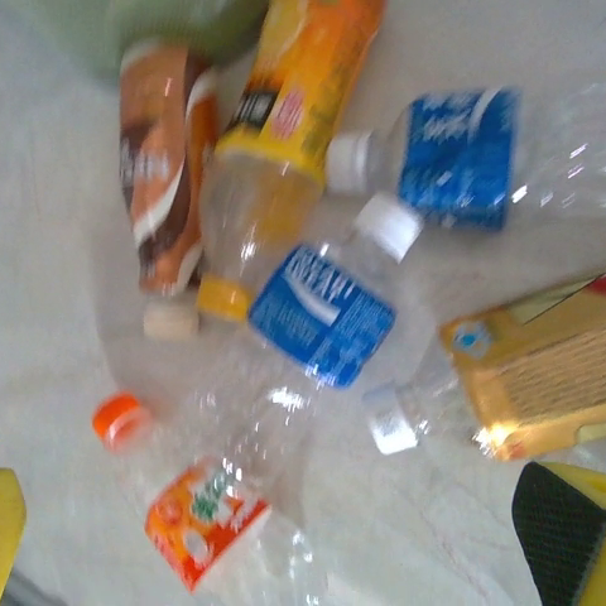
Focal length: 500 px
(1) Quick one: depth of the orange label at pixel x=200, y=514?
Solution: From the viewpoint of this photo, the orange label at pixel x=200, y=514 is 23.8 cm away.
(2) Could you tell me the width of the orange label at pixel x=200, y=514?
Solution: To grasp the orange label at pixel x=200, y=514, the gripper must open about 4.6 cm.
